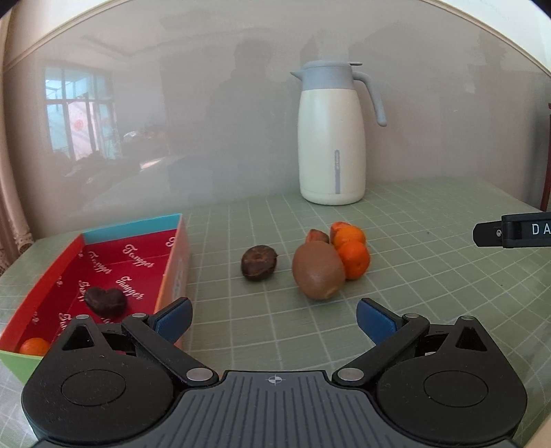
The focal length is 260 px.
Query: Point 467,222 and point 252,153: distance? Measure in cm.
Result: 44cm
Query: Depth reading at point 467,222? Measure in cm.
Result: 35cm
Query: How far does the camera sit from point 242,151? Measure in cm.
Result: 52cm
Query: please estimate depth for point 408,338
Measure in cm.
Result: 7cm
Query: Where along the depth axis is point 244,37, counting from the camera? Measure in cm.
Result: 41cm
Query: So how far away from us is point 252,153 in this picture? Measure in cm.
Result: 52cm
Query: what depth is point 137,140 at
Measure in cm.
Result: 47cm
